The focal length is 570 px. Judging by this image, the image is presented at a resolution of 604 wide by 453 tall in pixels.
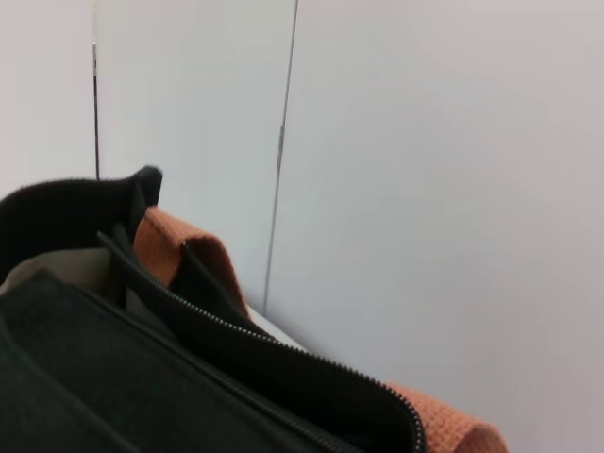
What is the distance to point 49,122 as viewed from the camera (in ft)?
2.603

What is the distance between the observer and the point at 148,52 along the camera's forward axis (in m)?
0.714

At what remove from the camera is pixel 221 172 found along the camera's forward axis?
2.147ft

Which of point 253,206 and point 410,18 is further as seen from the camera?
point 253,206

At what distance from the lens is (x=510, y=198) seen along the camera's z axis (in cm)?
41.0

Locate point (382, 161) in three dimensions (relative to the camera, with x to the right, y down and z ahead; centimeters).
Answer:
(6.3, -5.6, 48.5)

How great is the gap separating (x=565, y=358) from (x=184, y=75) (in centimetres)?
50.0

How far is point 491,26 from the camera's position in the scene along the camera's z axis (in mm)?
395

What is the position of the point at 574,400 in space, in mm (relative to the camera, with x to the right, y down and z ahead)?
(188, 122, 409)

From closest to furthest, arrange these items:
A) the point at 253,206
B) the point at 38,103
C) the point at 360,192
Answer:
the point at 360,192 → the point at 253,206 → the point at 38,103

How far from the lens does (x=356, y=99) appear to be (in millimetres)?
492

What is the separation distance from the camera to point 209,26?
62.2 centimetres

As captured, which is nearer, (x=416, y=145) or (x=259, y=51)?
(x=416, y=145)

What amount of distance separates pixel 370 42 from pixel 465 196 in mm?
149

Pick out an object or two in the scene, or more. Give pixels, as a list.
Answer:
- zipper (284, 348)

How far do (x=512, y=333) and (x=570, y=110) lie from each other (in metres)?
0.167

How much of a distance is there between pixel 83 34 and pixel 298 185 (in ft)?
1.359

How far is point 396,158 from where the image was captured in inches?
18.63
